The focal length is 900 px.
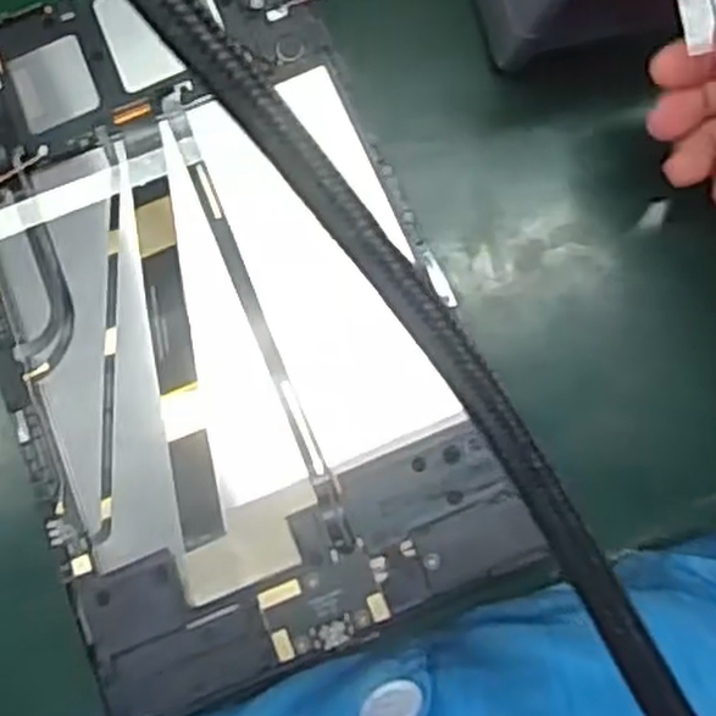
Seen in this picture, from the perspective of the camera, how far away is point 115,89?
301mm

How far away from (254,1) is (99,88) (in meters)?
0.064

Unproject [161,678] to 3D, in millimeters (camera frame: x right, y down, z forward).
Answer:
(-60, 93, 287)

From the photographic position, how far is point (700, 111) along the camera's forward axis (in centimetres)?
30.7

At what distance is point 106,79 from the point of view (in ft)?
0.990

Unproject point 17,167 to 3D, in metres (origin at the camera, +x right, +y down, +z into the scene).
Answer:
(-0.120, -0.067, 0.298)

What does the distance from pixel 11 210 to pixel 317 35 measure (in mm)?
124

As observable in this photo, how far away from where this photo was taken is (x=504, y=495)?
0.941ft

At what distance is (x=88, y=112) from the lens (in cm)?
30.0

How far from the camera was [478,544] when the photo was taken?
28.7 cm

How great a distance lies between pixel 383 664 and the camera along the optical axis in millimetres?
308

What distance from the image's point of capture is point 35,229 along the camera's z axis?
300mm

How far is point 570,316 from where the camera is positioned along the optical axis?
362 millimetres

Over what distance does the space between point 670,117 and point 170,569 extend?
0.727 feet

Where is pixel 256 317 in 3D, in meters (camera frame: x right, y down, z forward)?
(-0.034, -0.015, 0.297)
